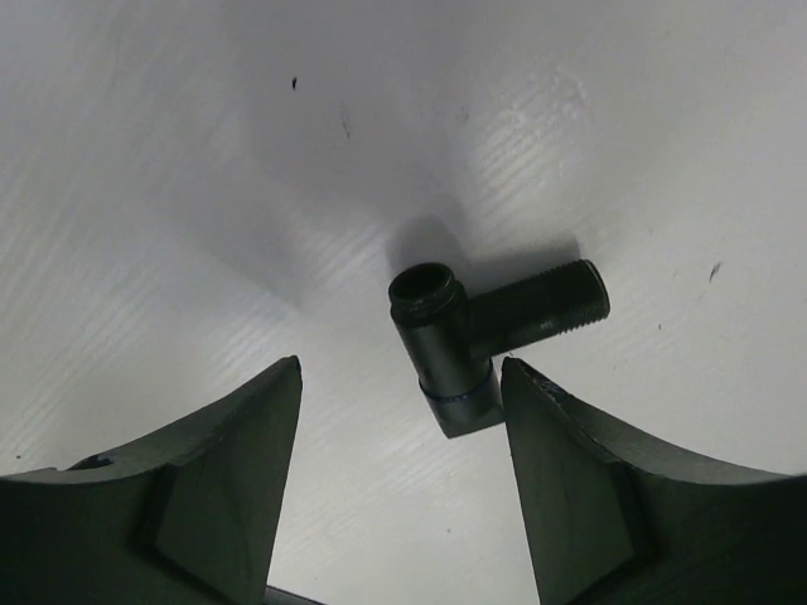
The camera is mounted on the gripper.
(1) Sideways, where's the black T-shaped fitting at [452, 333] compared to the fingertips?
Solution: 1.5 cm to the right to line up with the black T-shaped fitting at [452, 333].
